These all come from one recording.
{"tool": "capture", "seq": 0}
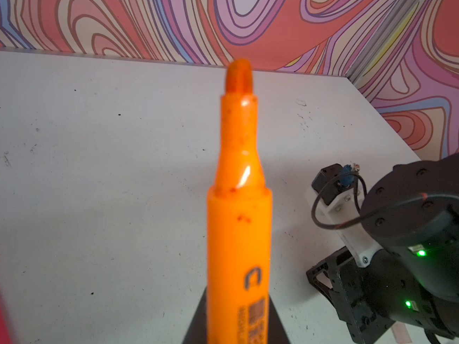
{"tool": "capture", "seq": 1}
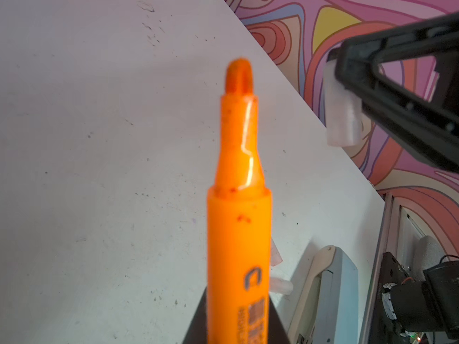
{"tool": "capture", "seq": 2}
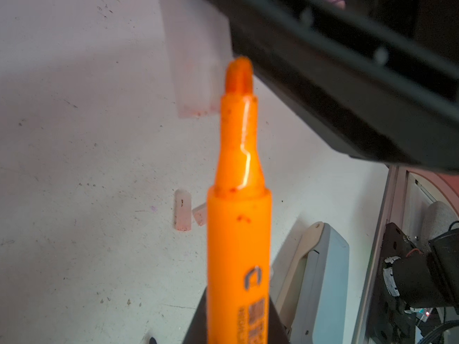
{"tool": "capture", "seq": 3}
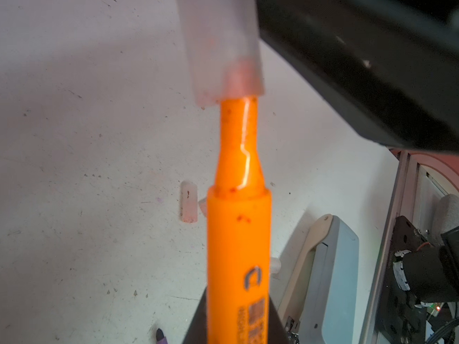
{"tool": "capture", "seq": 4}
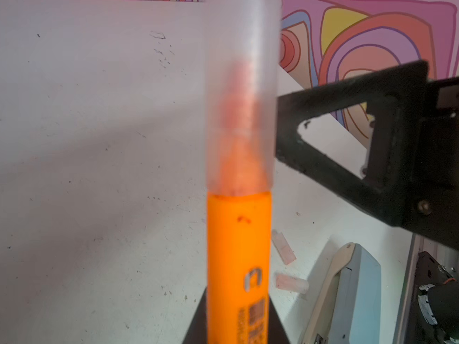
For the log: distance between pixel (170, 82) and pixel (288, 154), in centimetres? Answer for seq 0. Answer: approximately 25.9 centimetres
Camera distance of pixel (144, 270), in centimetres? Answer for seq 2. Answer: approximately 21.6 centimetres
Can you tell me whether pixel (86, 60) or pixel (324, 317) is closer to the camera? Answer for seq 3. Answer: pixel (324, 317)
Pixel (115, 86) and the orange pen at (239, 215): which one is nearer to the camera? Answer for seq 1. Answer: the orange pen at (239, 215)
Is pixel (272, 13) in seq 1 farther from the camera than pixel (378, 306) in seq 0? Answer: yep
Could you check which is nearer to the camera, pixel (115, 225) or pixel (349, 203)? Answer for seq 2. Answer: pixel (115, 225)
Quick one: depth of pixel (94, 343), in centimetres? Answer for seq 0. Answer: approximately 21.7 centimetres
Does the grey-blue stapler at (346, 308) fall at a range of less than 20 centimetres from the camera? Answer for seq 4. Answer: nope
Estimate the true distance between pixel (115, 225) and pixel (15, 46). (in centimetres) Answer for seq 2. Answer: approximately 21.4 centimetres
